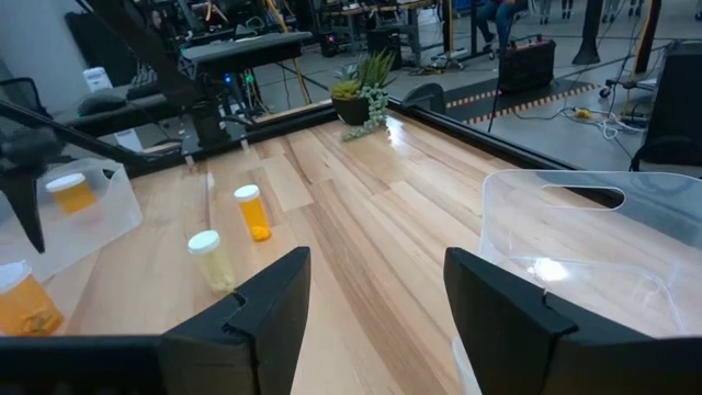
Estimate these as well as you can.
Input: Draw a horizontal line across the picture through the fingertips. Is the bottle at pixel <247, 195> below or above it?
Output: above
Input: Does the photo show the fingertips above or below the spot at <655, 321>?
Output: above
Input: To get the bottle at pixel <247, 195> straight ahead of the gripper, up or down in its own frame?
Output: down
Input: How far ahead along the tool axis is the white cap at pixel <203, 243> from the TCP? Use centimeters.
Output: 17.6 centimeters
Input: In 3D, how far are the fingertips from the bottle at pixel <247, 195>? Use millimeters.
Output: 290 millimeters
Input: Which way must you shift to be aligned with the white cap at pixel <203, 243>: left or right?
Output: left
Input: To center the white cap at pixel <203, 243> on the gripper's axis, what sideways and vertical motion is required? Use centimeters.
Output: 13.6 centimeters to the left; 8.6 centimeters down
